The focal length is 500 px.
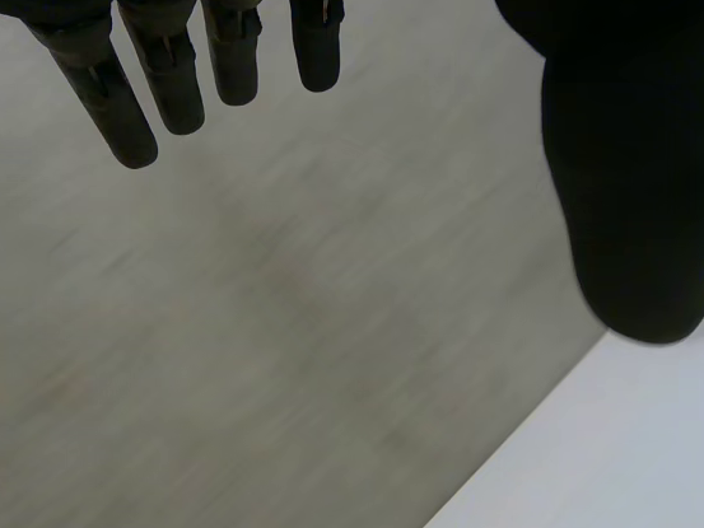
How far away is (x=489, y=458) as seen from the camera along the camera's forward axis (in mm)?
696

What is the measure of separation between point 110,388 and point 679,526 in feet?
1.833

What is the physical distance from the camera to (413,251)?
73.0 cm

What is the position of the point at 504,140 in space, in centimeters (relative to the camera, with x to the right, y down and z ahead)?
(25.4, -20.6, 84.9)

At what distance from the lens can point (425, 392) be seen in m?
0.686

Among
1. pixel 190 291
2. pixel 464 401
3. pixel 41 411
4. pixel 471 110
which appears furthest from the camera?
pixel 471 110

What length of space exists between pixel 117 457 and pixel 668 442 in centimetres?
57.8

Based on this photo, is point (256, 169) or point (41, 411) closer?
point (41, 411)

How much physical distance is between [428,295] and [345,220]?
0.161m

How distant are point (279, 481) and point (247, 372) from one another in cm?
13.6

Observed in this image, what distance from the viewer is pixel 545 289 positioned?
0.809 meters

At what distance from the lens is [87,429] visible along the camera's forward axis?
0.520m

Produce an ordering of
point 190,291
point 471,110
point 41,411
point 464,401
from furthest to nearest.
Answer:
point 471,110 > point 464,401 > point 190,291 > point 41,411

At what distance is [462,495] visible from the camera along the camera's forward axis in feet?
2.128

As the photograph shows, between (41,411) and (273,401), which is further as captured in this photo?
(273,401)

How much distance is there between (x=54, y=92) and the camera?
58.8 cm

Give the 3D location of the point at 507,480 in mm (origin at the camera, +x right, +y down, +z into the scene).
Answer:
(194, 272, 622)

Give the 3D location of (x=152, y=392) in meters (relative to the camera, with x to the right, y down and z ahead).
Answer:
(-0.227, 0.146, 0.554)

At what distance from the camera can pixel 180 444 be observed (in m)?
0.552

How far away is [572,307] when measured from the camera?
822 mm

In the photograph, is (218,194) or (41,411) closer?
(41,411)

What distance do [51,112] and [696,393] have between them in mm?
804

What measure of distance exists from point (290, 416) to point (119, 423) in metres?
0.196
